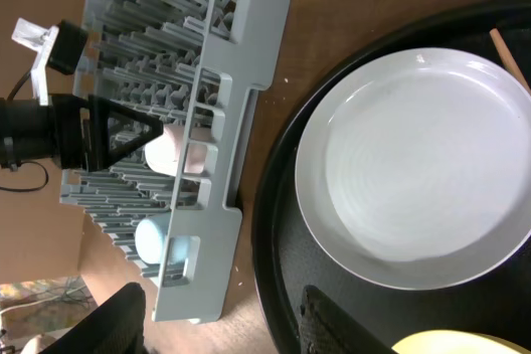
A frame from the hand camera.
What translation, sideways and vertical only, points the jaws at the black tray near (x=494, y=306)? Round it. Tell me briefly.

Roughly 7 inches right and 4 inches down.

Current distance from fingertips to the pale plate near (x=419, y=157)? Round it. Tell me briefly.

approx 9 inches

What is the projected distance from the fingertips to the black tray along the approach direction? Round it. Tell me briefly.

4 inches more.

